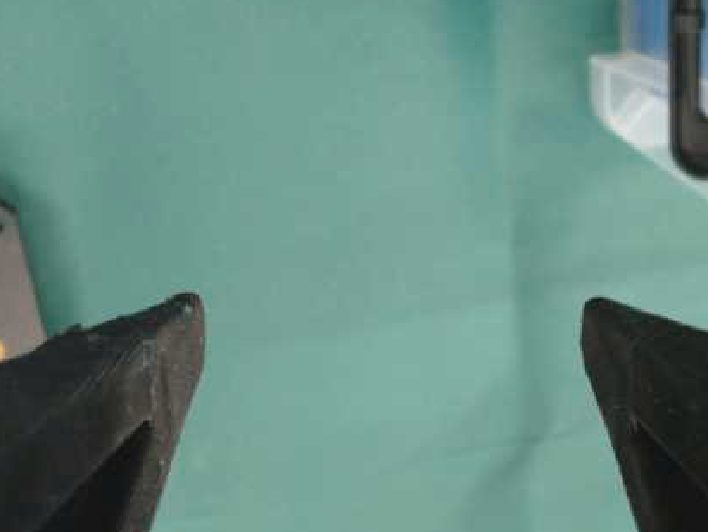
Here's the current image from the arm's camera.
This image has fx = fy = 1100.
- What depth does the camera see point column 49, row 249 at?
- Roughly 16.1 inches
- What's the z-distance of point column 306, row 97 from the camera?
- Roughly 16.1 inches
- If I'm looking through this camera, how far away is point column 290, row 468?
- Roughly 18.3 inches
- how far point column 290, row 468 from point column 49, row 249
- Roughly 5.4 inches
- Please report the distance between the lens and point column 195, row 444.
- Roughly 17.8 inches
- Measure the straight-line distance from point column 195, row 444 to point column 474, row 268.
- Roughly 5.3 inches
